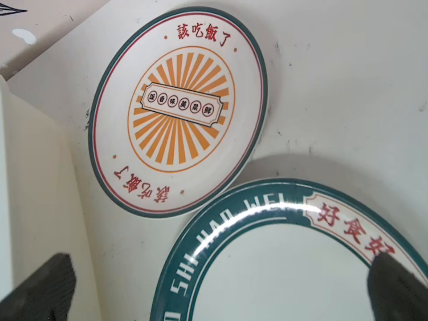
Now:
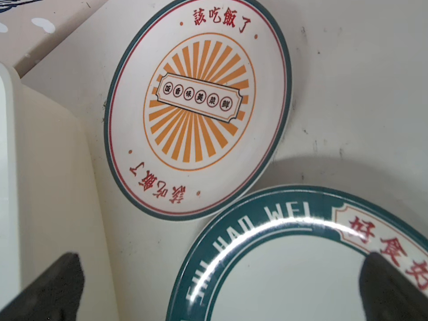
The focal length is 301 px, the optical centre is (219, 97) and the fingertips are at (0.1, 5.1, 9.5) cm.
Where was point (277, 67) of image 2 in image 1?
[254, 77]
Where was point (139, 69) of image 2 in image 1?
[124, 79]
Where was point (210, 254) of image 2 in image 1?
[193, 247]
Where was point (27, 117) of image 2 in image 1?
[15, 121]
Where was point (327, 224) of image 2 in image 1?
[298, 211]
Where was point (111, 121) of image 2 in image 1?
[95, 128]
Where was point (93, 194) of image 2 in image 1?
[76, 200]
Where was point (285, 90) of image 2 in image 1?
[262, 97]
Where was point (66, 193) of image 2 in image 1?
[52, 196]
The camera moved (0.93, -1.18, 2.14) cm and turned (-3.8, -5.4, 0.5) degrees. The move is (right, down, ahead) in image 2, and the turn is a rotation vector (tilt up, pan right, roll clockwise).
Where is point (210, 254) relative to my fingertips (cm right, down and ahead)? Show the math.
Same point in image 1: (193, 247)
Lens distortion: small
Without the rotation = (193, 247) rotated by (3.8, 5.4, -0.5) degrees = (223, 222)
Shift in y = 222 − 254 = -32 px
Pixels from centre = 222 − 97 = 125 px
Depth = (focal length × move down − pixels from centre × move ahead) ÷ shift = (301 × (-1.18) − 125 × 2.14) ÷ (-32) = (-355.18 − 267.5) ÷ (-32) = -622.68 ÷ (-32) = 19.5 cm
Right of the camera ≈ -0.6 cm
Down from the camera ≈ 9.5 cm
From the fingertips = (right, down, depth) − fingertips = (-0.6, 9.5, 19.5) − (0.1, 5.1, 9.5) = (-0.7, 4.4, 10.0) cm
Would closing now pinch that exact spot? no
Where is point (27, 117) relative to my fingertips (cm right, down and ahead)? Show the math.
Same point in image 1: (15, 121)
Lens distortion: small
Without the rotation = (15, 121) rotated by (3.8, 5.4, -0.5) degrees = (55, 102)
Shift in x = 55 − 27 = 28 px
Pixels from centre = 55 − 219 = -164 px
Depth = (focal length × move right − pixels from centre × move ahead) ÷ shift = (301 × 0.93 − (-164) × 2.14) ÷ 28 = (279.93 − (-350.96)) ÷ 28 = 630.89 ÷ 28 = 22.5 cm
Right of the camera ≈ -14.5 cm
Down from the camera ≈ 1.4 cm
From the fingertips = (right, down, depth) − fingertips = (-14.5, 1.4, 22.5) − (0.1, 5.1, 9.5) = (-14.6, -3.7, 13.0) cm
Would closing now pinch that exact spot? no
